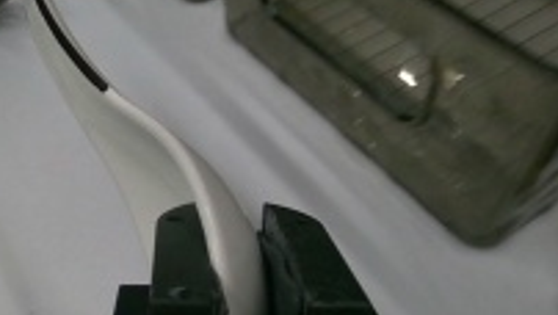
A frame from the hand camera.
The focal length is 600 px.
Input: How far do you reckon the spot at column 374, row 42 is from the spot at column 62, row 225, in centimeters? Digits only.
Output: 15.1
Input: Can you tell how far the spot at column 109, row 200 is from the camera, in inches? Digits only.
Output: 8.6
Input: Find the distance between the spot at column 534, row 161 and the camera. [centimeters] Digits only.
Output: 17.7
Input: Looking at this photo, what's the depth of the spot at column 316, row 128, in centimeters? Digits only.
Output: 24.1
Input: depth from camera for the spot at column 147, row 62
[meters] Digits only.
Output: 0.267
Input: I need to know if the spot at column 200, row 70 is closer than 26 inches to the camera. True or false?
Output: true
